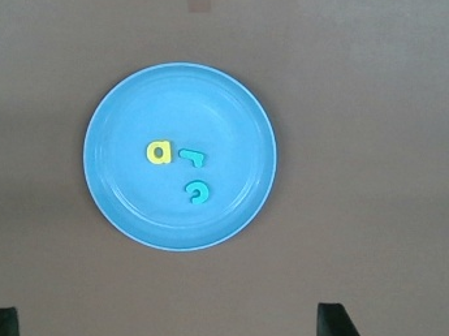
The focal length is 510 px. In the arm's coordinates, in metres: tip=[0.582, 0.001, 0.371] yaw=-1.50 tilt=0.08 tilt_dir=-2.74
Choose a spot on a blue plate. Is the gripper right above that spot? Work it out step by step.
Blue plate: pixel (180, 147)
Going straight down, the gripper lands at: (184, 128)
Error right in the image ≈ -0.005 m
Error up in the image ≈ -0.021 m
Image right, in the arm's axes = (cos(yaw), sin(yaw)) = (cos(-1.50), sin(-1.50)) = (0.071, -0.997)
Image up, in the arm's axes = (-sin(yaw), cos(yaw)) = (0.997, 0.071)
Move = error right × image right + error up × image up = -0.005 × (0.071, -0.997) + (-0.021) × (0.997, 0.071) = (-0.021, 0.003) m
New position = tip + move = (0.582, 0.001) + (-0.021, 0.003) = (0.561, 0.004) m
Distance to move = √((-0.021)² + 0.003²) = 0.021 m
Lined up (within 0.02 m)? 0.021 ≥ 0.02, so no
